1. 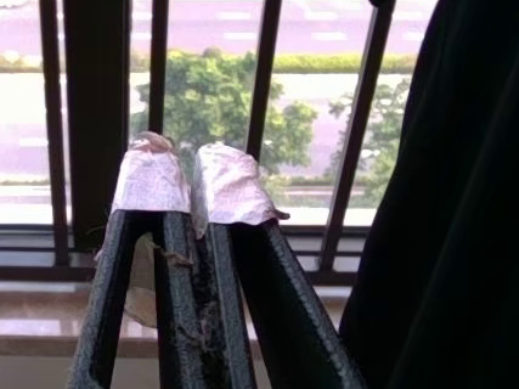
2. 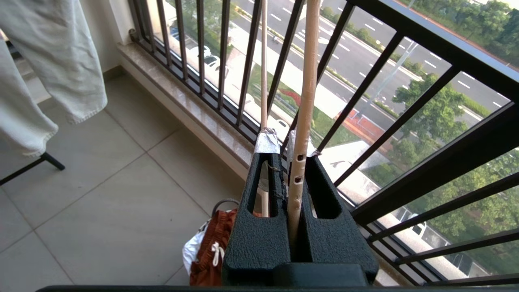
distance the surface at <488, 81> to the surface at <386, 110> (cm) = 22.8
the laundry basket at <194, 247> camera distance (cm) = 91.5
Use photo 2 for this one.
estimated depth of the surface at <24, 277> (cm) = 110.1
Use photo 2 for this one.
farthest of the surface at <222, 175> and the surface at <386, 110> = surface at <222, 175>
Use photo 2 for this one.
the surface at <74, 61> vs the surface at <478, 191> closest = surface at <478, 191>
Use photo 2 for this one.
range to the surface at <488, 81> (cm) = 46.6
